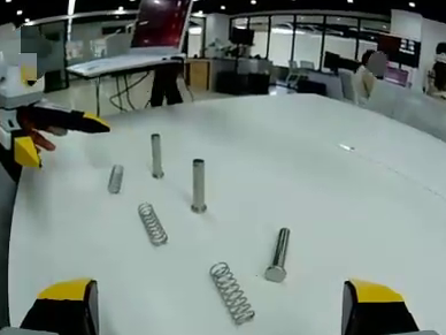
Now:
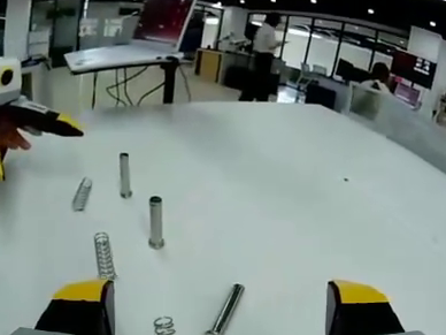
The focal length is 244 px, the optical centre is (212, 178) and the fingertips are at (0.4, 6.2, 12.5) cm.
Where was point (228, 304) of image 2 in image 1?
[281, 243]
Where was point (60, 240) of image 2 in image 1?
[101, 218]
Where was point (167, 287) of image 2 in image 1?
[217, 240]
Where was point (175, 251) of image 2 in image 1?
[217, 212]
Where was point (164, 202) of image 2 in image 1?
[205, 164]
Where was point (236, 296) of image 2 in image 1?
[285, 237]
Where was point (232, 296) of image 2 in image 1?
[282, 237]
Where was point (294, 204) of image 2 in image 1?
[313, 170]
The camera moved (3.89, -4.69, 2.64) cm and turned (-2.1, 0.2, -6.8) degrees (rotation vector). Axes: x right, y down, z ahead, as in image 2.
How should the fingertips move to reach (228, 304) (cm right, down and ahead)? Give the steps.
Same point in image 1: (281, 243)
Lens distortion: too large to triangulate
Depth by eye ≈ 18.6 cm
Right of the camera ≈ 1.4 cm
Down from the camera ≈ 10.7 cm
From the fingertips = (right, down, depth) − fingertips = (1.4, 10.7, 18.6) − (0.4, 6.2, 12.5) = (1.0, 4.5, 6.1) cm
Between the fingers? no
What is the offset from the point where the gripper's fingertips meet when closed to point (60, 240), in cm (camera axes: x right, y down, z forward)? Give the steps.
Same point in image 1: (101, 218)
Lens distortion: too large to triangulate
Depth by eye ≈ 22.2 cm
Right of the camera ≈ -16.5 cm
Down from the camera ≈ 6.7 cm
From the fingertips = (right, down, depth) − fingertips = (-16.5, 6.7, 22.2) − (0.4, 6.2, 12.5) = (-16.9, 0.5, 9.7) cm
Between the fingers? no
